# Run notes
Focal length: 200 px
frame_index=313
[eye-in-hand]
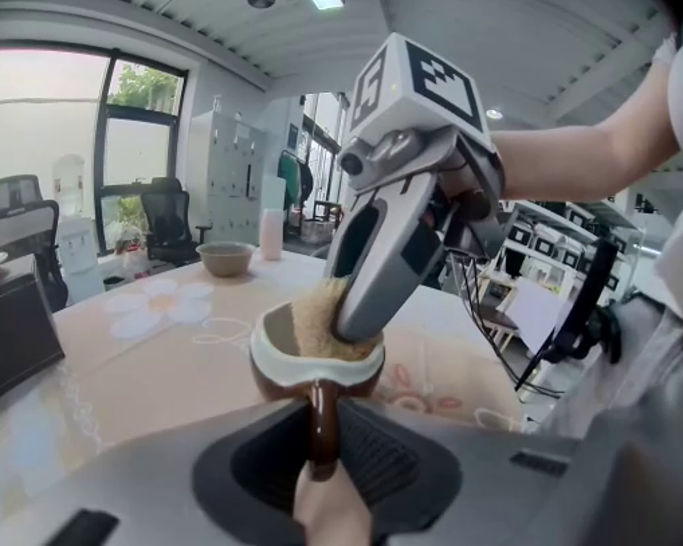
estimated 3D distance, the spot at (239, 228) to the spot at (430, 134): 104.1 inches.
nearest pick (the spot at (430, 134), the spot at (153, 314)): The spot at (430, 134).
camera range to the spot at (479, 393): 7.0 inches.
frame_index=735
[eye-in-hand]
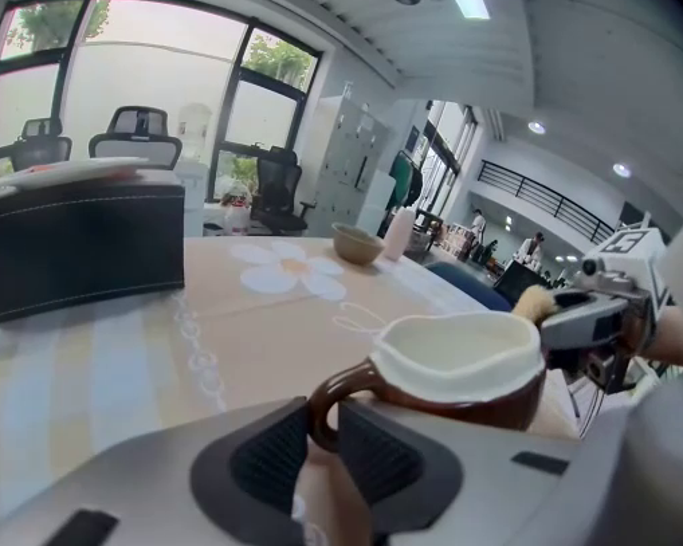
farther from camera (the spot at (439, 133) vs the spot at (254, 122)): The spot at (439, 133).
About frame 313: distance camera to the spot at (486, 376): 8.1 inches.
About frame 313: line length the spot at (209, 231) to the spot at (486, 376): 95.5 inches.
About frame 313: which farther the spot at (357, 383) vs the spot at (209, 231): The spot at (209, 231).
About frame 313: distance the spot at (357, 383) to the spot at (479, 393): 6.8 inches.
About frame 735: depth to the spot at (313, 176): 84.6 inches.
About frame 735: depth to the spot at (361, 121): 82.0 inches.
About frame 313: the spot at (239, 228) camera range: 92.2 inches.
